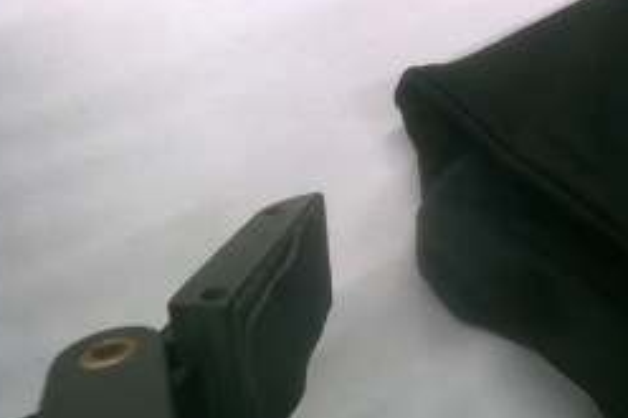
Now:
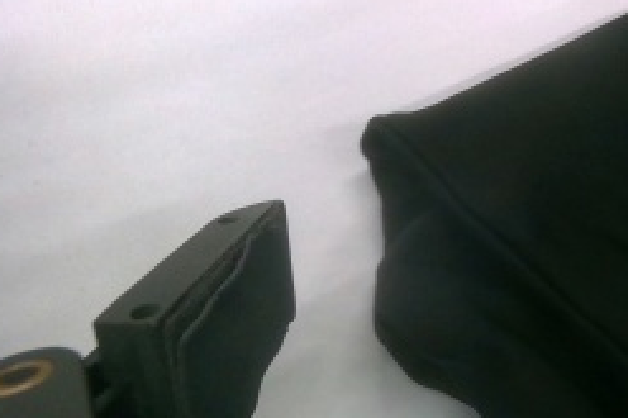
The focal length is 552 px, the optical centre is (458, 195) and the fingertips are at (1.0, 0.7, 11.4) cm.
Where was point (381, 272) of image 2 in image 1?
[420, 218]
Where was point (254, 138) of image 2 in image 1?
[291, 99]
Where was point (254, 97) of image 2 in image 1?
[289, 61]
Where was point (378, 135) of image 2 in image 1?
[413, 85]
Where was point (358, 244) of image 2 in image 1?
[396, 194]
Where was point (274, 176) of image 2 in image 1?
[312, 134]
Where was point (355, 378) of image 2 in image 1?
[401, 319]
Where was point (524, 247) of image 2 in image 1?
[566, 181]
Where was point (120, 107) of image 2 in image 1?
[161, 78]
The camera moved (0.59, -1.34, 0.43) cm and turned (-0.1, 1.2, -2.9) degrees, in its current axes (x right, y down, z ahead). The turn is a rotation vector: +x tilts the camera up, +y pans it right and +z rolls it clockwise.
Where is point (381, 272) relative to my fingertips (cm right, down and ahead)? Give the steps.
Same point in image 1: (420, 218)
Lens distortion: small
Without the rotation = (420, 218) rotated by (0.1, -1.2, 2.9) degrees = (407, 215)
Shift in y = 215 − 272 = -57 px
Pixels from centre = 215 − 195 = 20 px
Depth = (focal length × move down − pixels from centre × move ahead) ÷ shift = (552 × (-1.34) − 20 × 0.43) ÷ (-57) = (-739.68 − 8.6) ÷ (-57) = -748.28 ÷ (-57) = 13.1 cm
Right of the camera = (x − centre x) × depth ÷ focal length = (381 − 458) × 13.1 ÷ 552 = -1.8 cm
Down from the camera = (y − centre y) × depth ÷ focal length = (272 − 195) × 13.1 ÷ 552 = 1.8 cm
From the fingertips = (right, down, depth) − fingertips = (-1.8, 1.8, 13.1) − (1.0, 0.7, 11.4) = (-2.8, 1.1, 1.7) cm
Would the fingertips close on that exact spot? maybe
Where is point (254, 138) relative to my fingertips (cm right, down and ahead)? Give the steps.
Same point in image 1: (291, 99)
Lens distortion: small
Without the rotation = (291, 99) rotated by (0.1, -1.2, 2.9) degrees = (283, 89)
Shift in y = 89 − 138 = -49 px
Pixels from centre = 89 − 195 = -106 px
Depth = (focal length × move down − pixels from centre × move ahead) ÷ shift = (552 × (-1.34) − (-106) × 0.43) ÷ (-49) = (-739.68 − (-45.58)) ÷ (-49) = -694.1 ÷ (-49) = 14.2 cm
Right of the camera = (x − centre x) × depth ÷ focal length = (254 − 458) × 14.2 ÷ 552 = -5.2 cm
Down from the camera = (y − centre y) × depth ÷ focal length = (138 − 195) × 14.2 ÷ 552 = -1.5 cm
From the fingertips = (right, down, depth) − fingertips = (-5.2, -1.5, 14.2) − (1.0, 0.7, 11.4) = (-6.2, -2.2, 2.8) cm
Would the fingertips close on that exact spot? no
